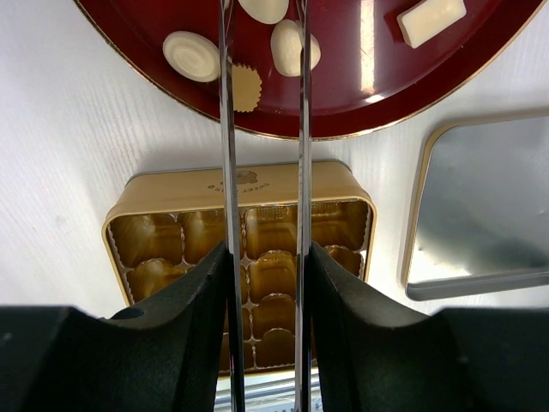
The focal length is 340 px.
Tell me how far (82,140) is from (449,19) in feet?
0.837

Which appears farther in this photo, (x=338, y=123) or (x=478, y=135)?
(x=478, y=135)

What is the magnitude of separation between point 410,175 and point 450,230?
3.05 inches

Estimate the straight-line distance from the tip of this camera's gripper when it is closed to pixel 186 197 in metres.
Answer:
0.093

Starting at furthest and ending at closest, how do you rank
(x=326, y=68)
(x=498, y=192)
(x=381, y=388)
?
(x=498, y=192) > (x=326, y=68) > (x=381, y=388)

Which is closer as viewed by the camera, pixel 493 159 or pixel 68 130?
pixel 68 130

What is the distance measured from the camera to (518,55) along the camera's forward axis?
23.9cm

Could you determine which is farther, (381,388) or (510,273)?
(510,273)

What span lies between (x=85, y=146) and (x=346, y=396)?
0.242 m

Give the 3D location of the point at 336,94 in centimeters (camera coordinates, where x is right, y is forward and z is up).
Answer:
(4.3, 23.6, 7.9)

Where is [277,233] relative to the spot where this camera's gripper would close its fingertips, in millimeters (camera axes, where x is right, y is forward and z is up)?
(5, 113, -2)

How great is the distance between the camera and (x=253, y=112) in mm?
229

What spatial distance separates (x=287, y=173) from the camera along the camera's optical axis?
0.815ft

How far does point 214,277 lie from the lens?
0.331 feet

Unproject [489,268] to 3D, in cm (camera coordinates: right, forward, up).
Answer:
(22.1, 34.5, -6.2)

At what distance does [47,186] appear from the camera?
0.828 feet

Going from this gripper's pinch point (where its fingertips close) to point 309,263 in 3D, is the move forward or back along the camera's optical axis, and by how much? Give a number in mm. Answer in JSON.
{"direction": "back", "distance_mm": 30}

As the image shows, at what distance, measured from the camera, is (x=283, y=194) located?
221mm

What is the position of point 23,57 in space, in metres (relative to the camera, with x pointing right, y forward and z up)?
(-0.157, 0.208, 0.094)

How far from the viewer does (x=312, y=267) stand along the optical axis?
0.379ft

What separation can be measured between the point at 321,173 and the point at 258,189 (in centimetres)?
5.0

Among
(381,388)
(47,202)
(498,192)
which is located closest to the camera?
(381,388)

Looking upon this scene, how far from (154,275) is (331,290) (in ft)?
0.662

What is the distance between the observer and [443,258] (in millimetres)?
331

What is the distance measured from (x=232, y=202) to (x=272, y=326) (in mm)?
182

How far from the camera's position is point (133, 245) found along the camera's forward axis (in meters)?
0.241

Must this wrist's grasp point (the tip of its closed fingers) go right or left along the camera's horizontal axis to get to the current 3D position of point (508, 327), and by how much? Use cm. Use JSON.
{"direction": "right", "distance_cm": 2.7}
